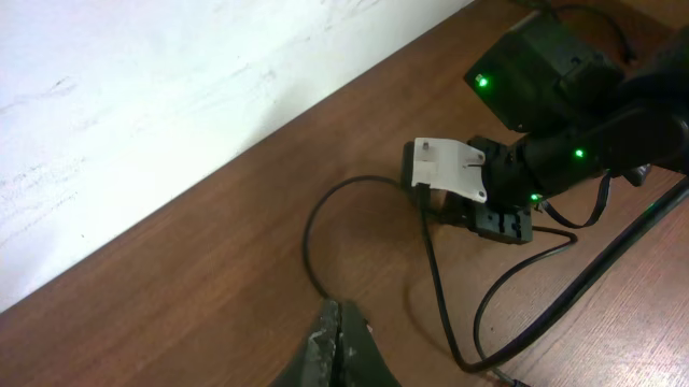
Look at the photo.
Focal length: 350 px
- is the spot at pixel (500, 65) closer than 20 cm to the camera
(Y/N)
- N
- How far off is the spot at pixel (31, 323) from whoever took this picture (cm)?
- 37.2 cm
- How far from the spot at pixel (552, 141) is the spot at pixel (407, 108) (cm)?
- 28.3 cm
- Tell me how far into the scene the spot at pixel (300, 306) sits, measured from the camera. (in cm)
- 38.6 cm
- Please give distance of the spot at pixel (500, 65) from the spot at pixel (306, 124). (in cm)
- 29.8 cm
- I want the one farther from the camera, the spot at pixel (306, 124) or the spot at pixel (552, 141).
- The spot at pixel (306, 124)
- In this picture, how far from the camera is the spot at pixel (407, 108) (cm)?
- 51.6 cm
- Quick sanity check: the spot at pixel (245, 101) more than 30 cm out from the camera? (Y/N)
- Y
